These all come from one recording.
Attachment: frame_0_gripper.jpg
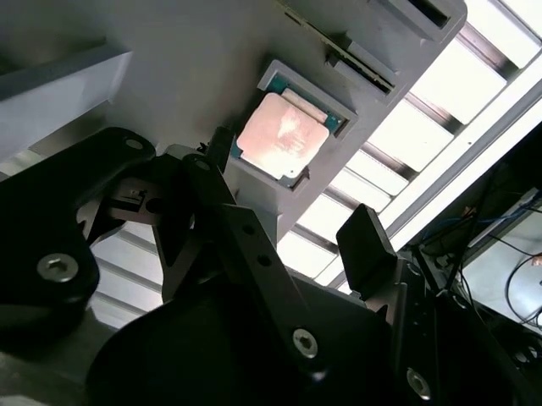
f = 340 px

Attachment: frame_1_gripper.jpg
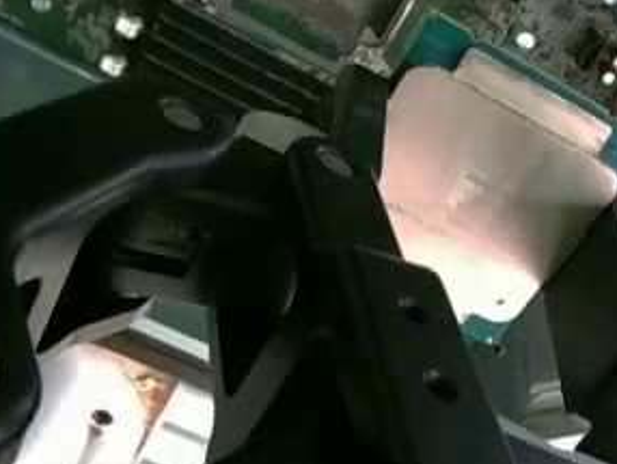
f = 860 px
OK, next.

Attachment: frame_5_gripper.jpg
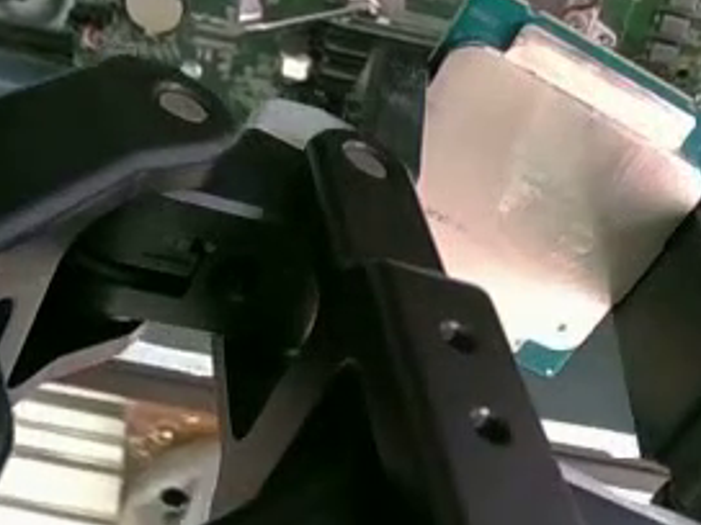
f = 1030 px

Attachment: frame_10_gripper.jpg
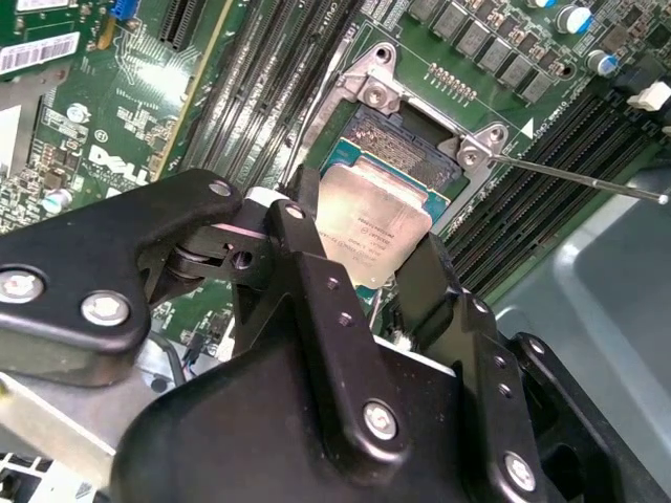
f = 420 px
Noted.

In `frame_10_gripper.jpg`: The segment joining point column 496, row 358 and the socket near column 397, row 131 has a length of 10.2 centimeters.
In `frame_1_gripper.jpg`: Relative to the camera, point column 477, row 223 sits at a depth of 14.4 centimeters.
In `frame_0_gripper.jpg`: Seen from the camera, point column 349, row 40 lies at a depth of 17.6 centimeters.
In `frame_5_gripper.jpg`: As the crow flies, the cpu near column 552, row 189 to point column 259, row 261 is 5.3 centimeters.
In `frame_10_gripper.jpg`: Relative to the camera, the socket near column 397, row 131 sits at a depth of 16.5 centimeters.
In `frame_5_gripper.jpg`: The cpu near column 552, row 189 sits 14.3 centimeters from the camera.
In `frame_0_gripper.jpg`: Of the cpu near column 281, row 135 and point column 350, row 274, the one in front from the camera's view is point column 350, row 274.
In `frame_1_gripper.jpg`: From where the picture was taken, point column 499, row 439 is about 7.5 centimeters away.
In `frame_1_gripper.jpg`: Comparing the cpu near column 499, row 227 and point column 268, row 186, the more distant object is the cpu near column 499, row 227.
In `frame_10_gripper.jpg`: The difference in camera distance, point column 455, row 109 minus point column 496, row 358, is 6.8 centimeters.
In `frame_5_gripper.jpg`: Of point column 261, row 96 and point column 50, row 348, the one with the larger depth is point column 261, row 96.
